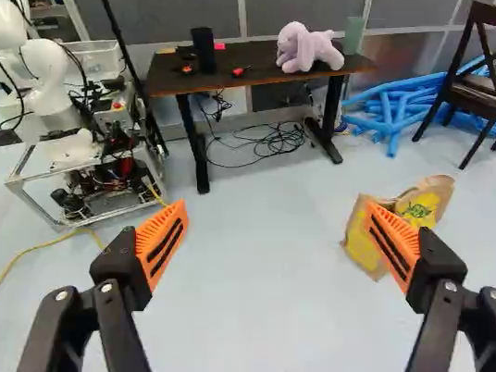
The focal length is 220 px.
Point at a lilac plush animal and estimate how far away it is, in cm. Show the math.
Location: (310, 48)
Edges: (278, 47), (334, 47)
Size in pixels = 334 − 278 = 56 px
True size ≈ 25.6 cm
Depth = focal length × true size ÷ size in pixels = 220 × 25.6 ÷ 56 = 100.6 cm
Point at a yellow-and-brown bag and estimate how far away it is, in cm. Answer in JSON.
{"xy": [428, 206], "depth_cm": 100.9}
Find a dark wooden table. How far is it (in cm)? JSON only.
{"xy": [171, 79], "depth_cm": 95.7}
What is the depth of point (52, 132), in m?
0.802
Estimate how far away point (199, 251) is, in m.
1.044
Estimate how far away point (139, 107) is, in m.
1.113
